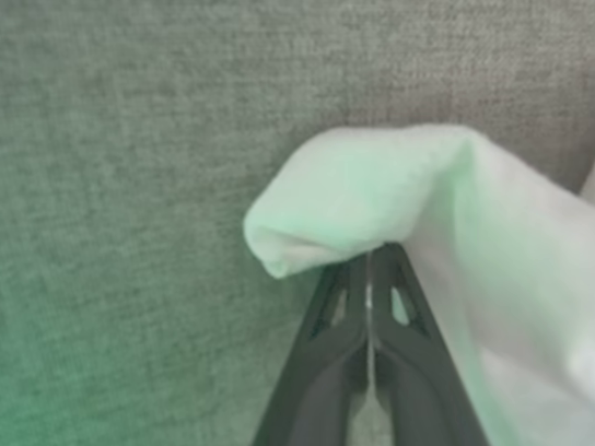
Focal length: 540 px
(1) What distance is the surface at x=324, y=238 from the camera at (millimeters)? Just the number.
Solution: 84
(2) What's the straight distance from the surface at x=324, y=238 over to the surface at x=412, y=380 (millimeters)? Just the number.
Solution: 25
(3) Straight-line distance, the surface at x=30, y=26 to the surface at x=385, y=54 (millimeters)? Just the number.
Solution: 48
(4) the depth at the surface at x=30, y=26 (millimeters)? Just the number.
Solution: 69
